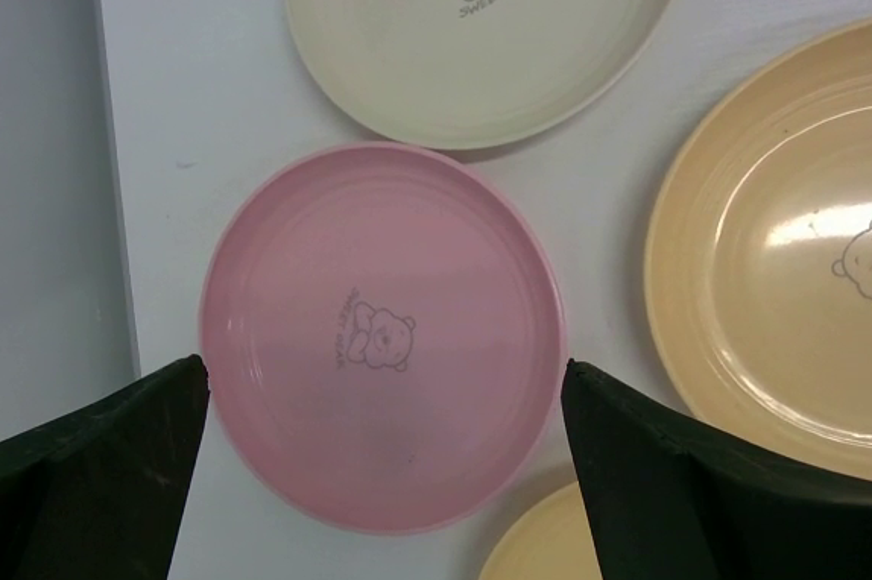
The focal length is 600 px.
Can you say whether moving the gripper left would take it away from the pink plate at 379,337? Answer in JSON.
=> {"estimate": false}
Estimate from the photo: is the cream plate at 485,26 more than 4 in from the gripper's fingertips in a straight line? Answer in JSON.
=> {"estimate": true}
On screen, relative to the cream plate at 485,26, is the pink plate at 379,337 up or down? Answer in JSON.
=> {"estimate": "down"}
